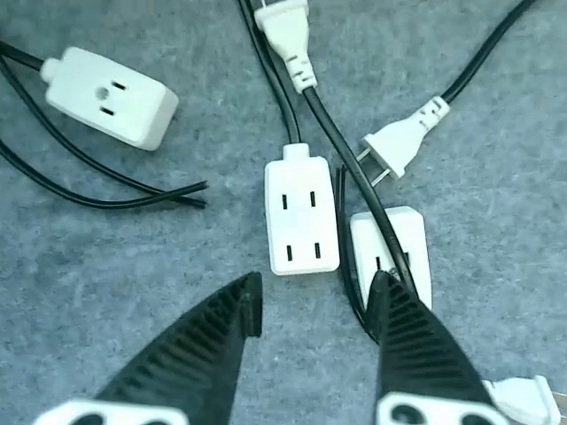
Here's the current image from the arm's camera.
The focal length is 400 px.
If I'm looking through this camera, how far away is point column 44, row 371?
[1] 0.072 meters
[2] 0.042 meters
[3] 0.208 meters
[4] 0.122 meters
3
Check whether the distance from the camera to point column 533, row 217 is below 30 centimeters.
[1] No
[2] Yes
2
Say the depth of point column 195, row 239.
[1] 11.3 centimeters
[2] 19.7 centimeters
2
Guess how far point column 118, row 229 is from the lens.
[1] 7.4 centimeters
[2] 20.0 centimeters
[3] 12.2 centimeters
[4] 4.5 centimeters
2
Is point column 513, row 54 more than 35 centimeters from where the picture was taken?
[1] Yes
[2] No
2
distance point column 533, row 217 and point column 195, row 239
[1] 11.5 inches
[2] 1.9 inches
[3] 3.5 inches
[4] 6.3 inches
4
